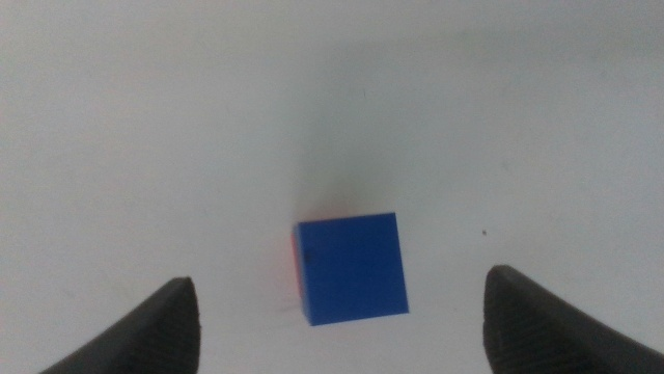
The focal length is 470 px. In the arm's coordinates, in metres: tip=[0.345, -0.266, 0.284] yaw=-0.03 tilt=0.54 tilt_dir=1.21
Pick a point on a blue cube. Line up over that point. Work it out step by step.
Blue cube: pixel (347, 247)
Where the gripper would land: (282, 274)
Gap right in the image ≈ 0.030 m
Gap up in the image ≈ 0.017 m
Image right, in the arm's axes = (cos(yaw), sin(yaw)) = (cos(-0.03), sin(-0.03)) = (1.000, -0.030)
Image up, in the arm's axes = (-sin(yaw), cos(yaw)) = (0.030, 1.000)
Move = gap right × image right + gap up × image up = 0.030 × (1.000, -0.030) + 0.017 × (0.030, 1.000) = (0.031, 0.016) m
Goal = tip + move = (0.345, -0.266) + (0.031, 0.016) = (0.376, -0.250) m
Distance to move = √(0.031² + 0.016²) = 0.035 m
Lined up before the move (within 0.02 m)? 0.035 ≥ 0.02, so no
